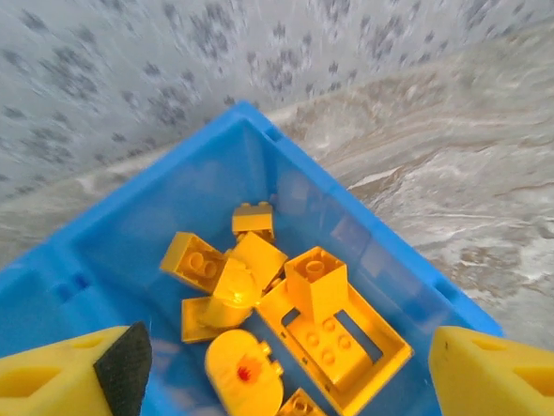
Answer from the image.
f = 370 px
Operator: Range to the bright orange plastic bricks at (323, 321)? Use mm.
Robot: approx. 268 millimetres
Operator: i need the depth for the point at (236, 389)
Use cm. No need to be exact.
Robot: approx. 24 centimetres
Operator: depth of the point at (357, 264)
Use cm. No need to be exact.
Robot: approx. 24 centimetres
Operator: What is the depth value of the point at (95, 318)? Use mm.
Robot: approx. 191 millimetres
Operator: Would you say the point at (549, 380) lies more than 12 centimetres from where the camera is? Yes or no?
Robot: no
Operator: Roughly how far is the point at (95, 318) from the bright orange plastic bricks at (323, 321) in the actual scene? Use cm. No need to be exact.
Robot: approx. 15 centimetres
